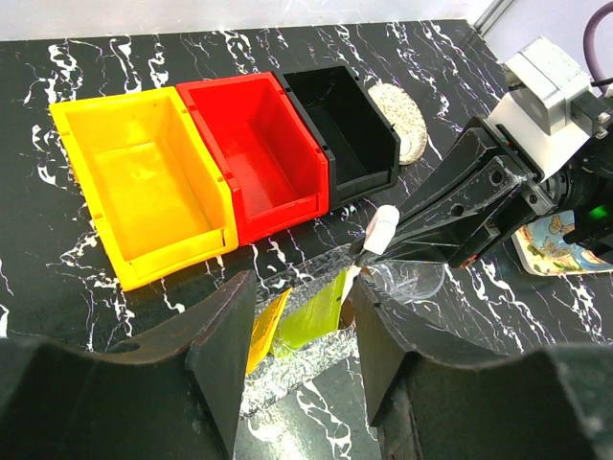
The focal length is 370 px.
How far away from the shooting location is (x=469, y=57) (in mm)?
790

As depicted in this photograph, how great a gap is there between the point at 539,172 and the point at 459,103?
53.2 centimetres

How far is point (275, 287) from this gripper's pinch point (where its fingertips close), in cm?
28.0

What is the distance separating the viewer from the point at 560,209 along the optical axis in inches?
11.55

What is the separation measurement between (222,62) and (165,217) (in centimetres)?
26.7

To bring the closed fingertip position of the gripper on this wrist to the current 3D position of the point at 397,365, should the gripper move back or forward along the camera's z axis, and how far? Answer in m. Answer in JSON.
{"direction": "back", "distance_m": 0.070}

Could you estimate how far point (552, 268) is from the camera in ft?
1.930

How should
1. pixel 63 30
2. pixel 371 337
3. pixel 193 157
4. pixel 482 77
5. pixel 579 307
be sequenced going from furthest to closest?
1. pixel 482 77
2. pixel 579 307
3. pixel 63 30
4. pixel 193 157
5. pixel 371 337

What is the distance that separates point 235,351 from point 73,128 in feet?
1.164

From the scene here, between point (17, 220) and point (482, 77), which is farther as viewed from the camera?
point (482, 77)

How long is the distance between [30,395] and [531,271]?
2.123 ft

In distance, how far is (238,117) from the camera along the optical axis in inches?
19.14

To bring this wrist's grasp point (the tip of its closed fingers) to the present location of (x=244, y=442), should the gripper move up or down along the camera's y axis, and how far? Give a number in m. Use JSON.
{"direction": "down", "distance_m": 0.177}

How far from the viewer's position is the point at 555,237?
560mm

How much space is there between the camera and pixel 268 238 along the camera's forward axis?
1.468 ft

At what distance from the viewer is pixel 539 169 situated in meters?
0.234

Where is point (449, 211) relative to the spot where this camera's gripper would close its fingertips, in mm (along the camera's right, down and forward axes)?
(99, -35, 107)

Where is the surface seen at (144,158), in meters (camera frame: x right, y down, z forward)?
(-0.191, -0.087, 0.433)

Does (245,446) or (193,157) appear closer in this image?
(245,446)

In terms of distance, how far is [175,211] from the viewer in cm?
42.0

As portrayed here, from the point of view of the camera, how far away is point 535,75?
0.665 feet

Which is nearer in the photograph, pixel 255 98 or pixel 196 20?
pixel 255 98

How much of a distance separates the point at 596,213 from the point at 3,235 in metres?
0.529

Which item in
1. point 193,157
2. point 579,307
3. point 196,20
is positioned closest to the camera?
point 193,157

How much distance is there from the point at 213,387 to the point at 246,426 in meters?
0.309

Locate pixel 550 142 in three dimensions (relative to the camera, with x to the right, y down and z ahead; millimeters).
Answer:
(148, -56, 226)

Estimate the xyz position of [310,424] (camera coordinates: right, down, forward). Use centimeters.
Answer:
(0.3, 19.3, 37.5)
